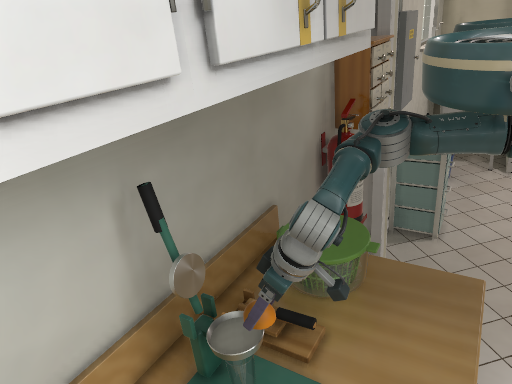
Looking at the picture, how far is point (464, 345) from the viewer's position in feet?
2.587

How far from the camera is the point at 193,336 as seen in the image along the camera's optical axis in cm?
69.9

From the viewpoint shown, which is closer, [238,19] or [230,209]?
[238,19]

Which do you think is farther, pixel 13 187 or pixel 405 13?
pixel 405 13

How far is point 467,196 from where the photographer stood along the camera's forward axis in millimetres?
3278

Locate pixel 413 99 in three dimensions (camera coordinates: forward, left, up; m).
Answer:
(3.156, -1.349, 0.792)

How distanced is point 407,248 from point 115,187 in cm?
242.5

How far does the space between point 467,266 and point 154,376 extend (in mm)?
2281

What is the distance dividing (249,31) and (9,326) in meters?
0.562

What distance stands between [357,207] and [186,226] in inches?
35.11

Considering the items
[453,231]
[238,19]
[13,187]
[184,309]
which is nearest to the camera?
[238,19]

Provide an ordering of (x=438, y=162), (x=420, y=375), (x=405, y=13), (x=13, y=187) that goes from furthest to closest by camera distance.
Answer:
(x=438, y=162)
(x=405, y=13)
(x=420, y=375)
(x=13, y=187)

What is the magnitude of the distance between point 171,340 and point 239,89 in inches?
25.79

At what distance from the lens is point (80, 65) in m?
0.262

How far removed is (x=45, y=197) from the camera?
590mm

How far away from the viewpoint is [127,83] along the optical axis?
0.974ft

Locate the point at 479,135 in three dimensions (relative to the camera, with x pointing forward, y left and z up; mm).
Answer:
(552, -335, 85)

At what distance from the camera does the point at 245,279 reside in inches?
42.15

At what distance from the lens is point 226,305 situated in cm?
97.9

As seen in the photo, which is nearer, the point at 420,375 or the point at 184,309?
the point at 420,375

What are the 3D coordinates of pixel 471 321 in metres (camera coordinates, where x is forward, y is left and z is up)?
(0.845, -0.494, -0.297)

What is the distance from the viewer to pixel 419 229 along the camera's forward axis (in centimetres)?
278.8

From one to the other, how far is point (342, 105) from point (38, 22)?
4.831 ft
